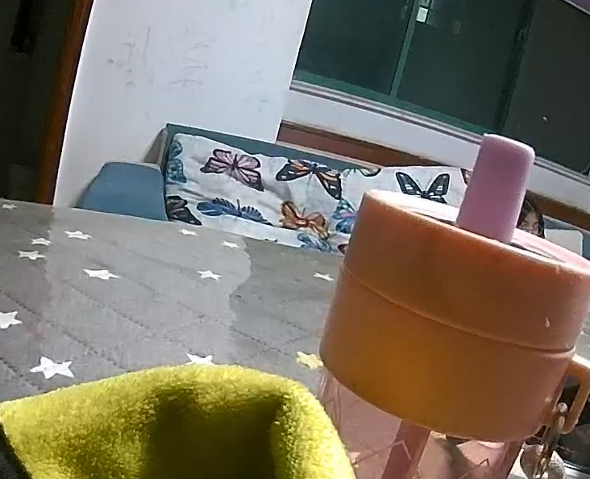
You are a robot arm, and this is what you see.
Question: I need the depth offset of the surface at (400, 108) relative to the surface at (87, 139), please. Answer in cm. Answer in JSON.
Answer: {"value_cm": 89.7}

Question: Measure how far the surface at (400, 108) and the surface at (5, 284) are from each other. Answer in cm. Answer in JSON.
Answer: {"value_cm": 285.2}

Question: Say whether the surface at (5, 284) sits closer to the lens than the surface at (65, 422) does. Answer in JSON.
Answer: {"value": false}

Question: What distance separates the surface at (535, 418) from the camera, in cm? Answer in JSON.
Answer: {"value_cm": 16.7}

